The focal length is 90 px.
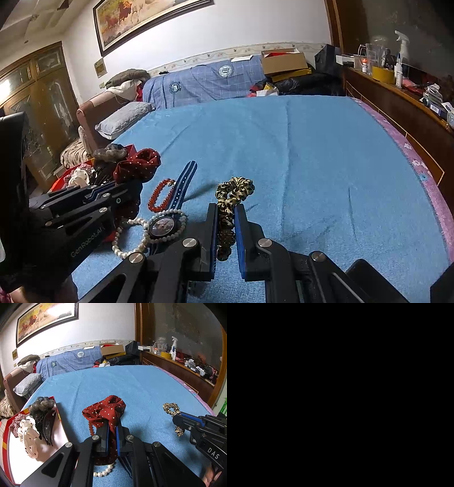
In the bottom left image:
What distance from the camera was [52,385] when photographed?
0.40m

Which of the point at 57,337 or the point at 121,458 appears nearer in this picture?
the point at 121,458

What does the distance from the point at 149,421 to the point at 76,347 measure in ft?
5.93

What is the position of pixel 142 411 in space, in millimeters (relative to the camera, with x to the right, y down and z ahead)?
(88, 41, 245)

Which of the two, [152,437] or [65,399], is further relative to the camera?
[65,399]

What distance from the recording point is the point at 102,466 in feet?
0.41

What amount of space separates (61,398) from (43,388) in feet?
0.67

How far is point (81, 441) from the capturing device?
171 mm

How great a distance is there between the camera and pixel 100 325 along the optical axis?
124.5 centimetres

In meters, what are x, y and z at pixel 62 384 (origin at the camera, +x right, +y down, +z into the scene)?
(-0.269, -0.070, 0.402)

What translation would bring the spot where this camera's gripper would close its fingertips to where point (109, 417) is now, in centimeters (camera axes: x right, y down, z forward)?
(-0.4, -1.2, -3.2)

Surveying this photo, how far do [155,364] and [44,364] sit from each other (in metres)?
1.88

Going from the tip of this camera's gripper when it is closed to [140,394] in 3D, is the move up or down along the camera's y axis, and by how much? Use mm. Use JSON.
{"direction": "up", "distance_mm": 47}

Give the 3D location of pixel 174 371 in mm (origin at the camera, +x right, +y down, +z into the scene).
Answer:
(514, -223, 573)

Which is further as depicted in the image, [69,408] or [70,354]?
[70,354]

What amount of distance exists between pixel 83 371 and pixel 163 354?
2.327 ft

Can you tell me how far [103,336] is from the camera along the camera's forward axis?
55.18 inches

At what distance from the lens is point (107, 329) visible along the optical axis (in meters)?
1.32

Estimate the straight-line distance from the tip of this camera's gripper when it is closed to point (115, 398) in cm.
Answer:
3.4

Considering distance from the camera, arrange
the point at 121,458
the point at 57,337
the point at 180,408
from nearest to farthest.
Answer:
the point at 121,458 < the point at 180,408 < the point at 57,337

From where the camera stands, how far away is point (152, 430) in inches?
7.50

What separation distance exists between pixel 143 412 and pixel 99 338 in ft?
5.66

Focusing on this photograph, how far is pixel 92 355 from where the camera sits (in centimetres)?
135.1

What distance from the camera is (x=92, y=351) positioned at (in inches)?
52.71

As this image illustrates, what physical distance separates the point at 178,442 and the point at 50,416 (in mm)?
330

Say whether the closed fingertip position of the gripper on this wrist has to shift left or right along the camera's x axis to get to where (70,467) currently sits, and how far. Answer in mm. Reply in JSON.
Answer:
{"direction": "left", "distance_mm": 33}

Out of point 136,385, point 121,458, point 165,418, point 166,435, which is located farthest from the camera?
point 136,385
